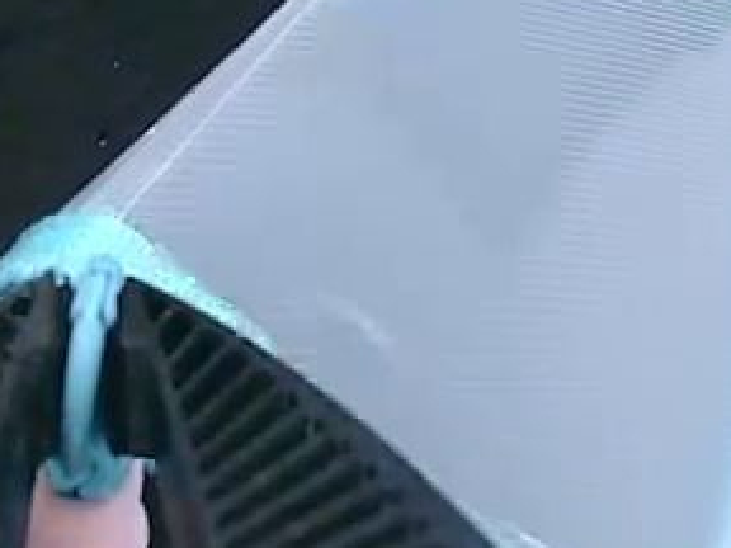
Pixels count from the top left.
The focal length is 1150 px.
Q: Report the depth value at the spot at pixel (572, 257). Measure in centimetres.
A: 25.2 centimetres
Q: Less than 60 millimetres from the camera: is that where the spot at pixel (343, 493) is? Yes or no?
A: no
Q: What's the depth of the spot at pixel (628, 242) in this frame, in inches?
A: 10.1 inches
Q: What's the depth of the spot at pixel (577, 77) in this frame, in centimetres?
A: 26.7 centimetres
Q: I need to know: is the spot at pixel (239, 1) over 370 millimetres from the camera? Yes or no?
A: no
